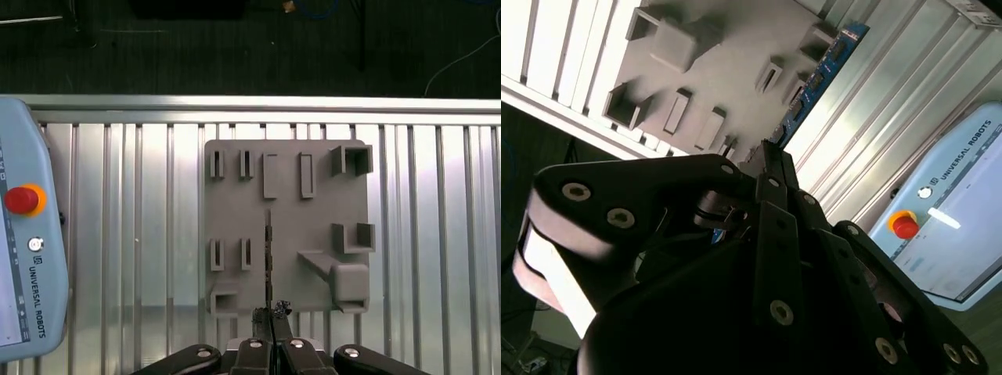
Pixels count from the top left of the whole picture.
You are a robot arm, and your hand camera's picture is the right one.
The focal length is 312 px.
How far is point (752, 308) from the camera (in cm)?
6.6
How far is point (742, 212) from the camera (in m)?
0.12
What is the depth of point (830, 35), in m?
0.30
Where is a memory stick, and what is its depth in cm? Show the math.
Pixel: (822, 74)
Endpoints: (776, 142), (859, 23)
Size in pixels = sqrt((859 - 776)**2 + (142 - 23)**2) = 145 px
Real size ~ 7.3 cm
Depth = focal length * real size / size in pixels = 312 * 7.3 / 145 = 15.7 cm
